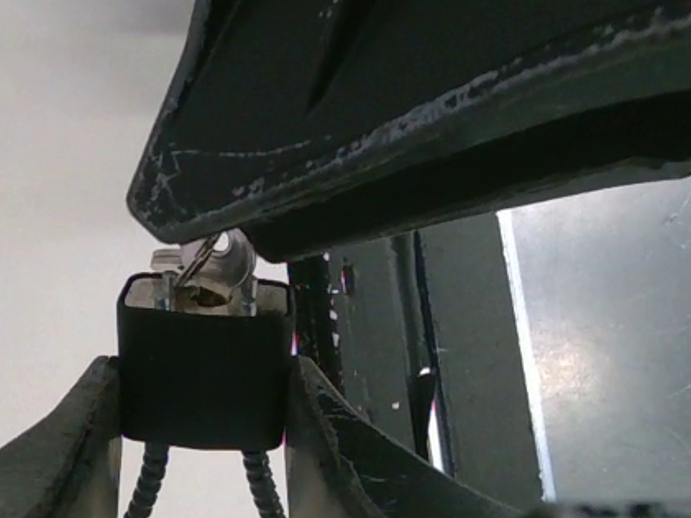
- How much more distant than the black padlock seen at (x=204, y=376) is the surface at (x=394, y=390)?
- 27.1 centimetres
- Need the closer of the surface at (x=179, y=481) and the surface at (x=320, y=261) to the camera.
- the surface at (x=179, y=481)
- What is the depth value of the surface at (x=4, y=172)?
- 32.4 centimetres
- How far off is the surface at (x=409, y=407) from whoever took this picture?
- 40.3 centimetres
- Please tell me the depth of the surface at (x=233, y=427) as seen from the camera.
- 13.1 centimetres
